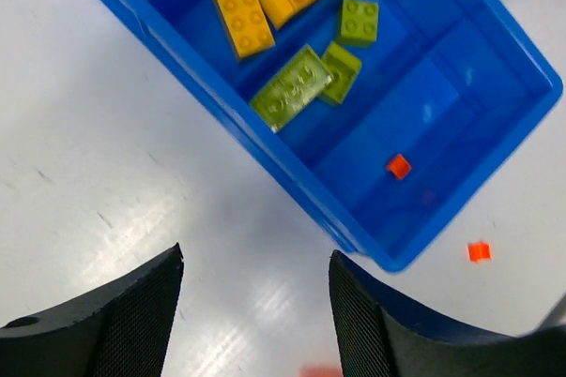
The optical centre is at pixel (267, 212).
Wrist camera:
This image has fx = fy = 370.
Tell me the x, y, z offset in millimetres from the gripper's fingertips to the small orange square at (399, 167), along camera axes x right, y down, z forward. (124, -58, 180)
